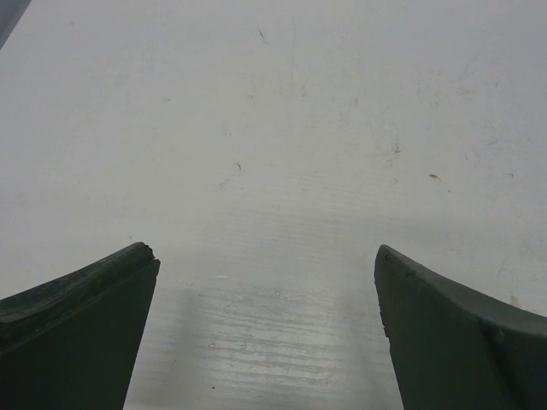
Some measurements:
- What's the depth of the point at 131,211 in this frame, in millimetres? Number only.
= 211
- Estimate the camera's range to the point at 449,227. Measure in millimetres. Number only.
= 204
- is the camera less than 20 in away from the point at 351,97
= Yes
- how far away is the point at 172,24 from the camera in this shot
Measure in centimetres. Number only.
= 29.0
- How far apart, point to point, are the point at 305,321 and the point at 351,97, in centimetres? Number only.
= 15.1
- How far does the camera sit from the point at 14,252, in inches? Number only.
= 7.9
